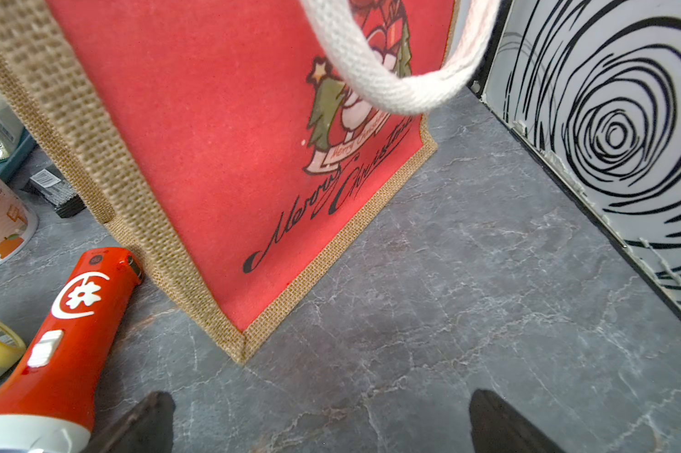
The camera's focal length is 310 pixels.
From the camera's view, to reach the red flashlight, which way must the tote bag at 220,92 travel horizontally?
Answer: Left.
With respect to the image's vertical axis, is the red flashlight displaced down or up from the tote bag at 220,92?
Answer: Down.
